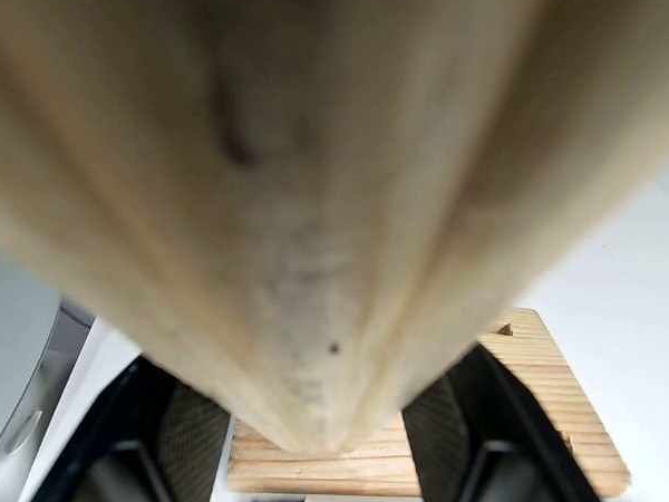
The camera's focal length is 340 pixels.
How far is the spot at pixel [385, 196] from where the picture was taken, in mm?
61 mm
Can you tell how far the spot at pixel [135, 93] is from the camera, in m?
0.059 m
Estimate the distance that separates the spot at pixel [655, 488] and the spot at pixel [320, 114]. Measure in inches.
12.1 in
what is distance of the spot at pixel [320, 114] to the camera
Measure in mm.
57 mm
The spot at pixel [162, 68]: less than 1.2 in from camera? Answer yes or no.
no
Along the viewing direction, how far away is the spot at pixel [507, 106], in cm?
6.0 cm
